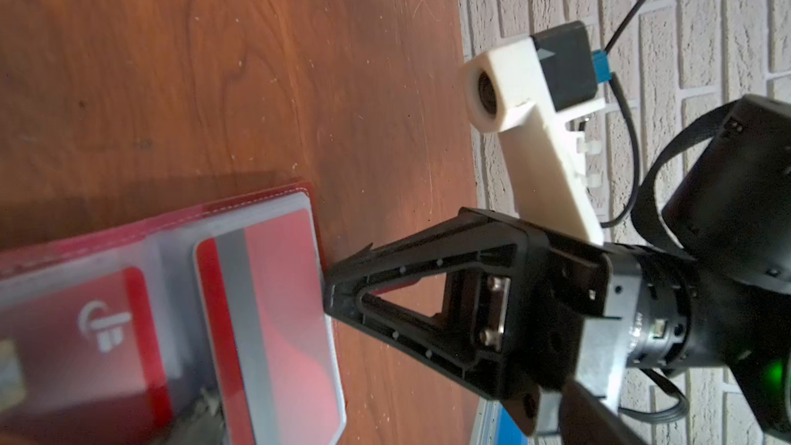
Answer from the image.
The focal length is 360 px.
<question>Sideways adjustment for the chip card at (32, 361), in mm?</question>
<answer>67 mm to the left, approximately.</answer>
